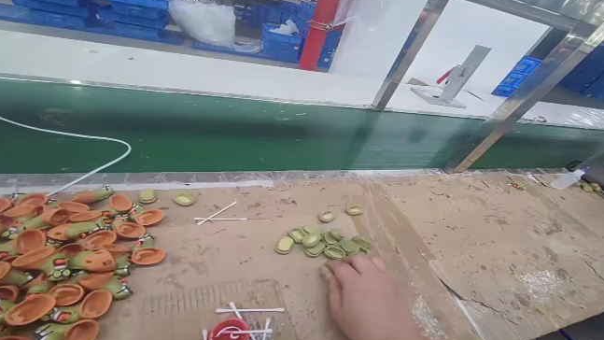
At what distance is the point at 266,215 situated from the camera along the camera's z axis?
485mm

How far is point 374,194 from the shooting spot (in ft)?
1.901

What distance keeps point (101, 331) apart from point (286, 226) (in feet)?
0.844

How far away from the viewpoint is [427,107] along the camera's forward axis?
1152 mm

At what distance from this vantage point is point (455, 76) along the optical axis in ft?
3.850

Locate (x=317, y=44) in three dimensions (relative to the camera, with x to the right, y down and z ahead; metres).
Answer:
(0.097, -0.980, 1.705)

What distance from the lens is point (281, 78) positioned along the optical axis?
3.687ft

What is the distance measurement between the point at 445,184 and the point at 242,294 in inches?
20.90

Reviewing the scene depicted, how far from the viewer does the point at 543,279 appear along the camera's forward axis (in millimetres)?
480

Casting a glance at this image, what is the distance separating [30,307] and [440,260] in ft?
1.707

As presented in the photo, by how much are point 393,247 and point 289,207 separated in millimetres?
196

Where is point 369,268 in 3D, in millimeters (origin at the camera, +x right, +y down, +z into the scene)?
(83, 159, 353)

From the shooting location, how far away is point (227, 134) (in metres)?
0.697

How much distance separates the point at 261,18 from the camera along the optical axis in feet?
14.684

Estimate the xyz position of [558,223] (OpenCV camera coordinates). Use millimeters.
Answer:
(600, 165, 640)

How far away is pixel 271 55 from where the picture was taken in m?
3.264
